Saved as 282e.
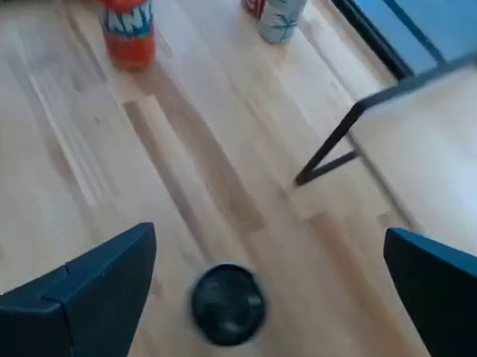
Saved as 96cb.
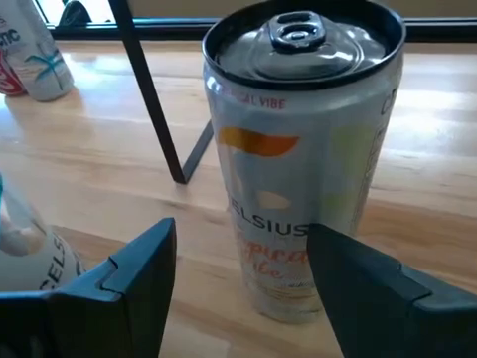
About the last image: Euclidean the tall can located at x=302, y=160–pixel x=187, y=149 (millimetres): 218
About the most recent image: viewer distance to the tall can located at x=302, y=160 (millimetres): 93
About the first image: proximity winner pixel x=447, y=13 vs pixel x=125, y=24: pixel x=125, y=24
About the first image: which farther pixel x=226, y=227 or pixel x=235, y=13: pixel x=235, y=13
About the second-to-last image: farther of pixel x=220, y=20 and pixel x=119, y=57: pixel x=220, y=20
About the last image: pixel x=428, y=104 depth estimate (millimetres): 304
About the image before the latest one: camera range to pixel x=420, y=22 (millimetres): 1920
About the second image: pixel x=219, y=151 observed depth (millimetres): 108
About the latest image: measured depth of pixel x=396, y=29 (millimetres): 93
